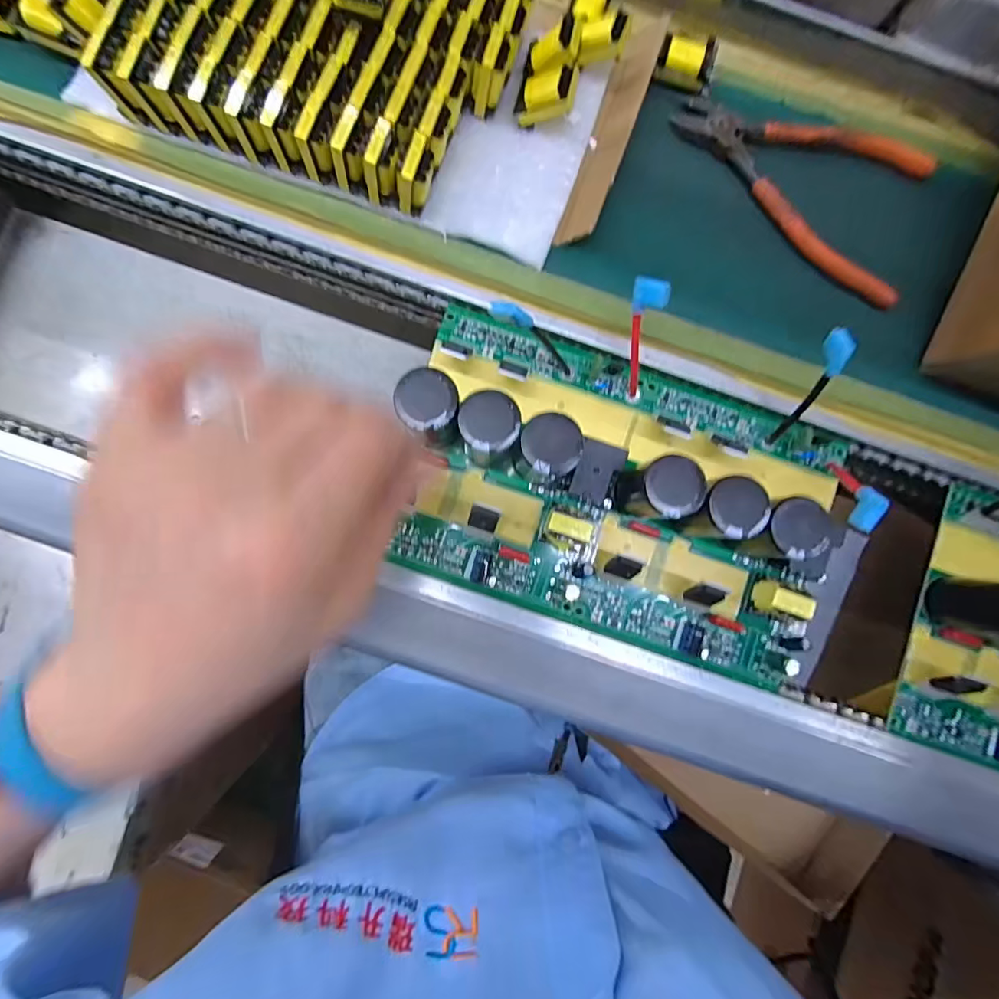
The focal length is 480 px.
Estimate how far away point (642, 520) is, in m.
0.218
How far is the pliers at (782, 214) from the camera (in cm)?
26.9
